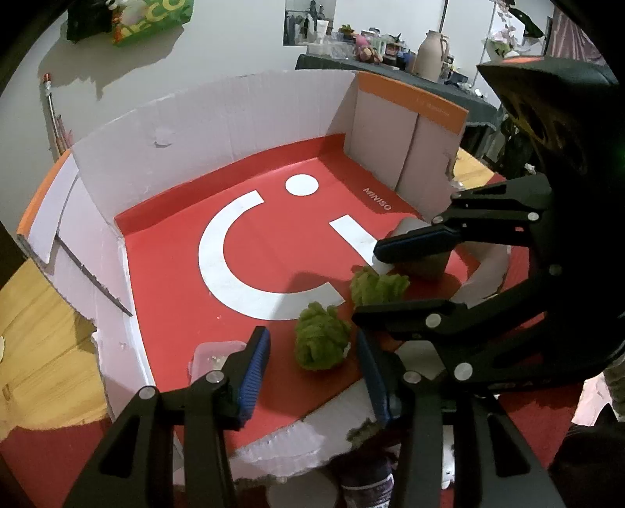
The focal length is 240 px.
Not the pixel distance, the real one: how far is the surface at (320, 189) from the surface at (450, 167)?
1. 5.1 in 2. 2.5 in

1

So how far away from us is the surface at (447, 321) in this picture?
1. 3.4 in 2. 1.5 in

1

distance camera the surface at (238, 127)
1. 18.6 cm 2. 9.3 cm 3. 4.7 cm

1

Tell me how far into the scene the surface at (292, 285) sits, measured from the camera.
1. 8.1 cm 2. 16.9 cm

2

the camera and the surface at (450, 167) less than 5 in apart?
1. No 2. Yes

1

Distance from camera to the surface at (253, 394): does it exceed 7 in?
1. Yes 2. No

2

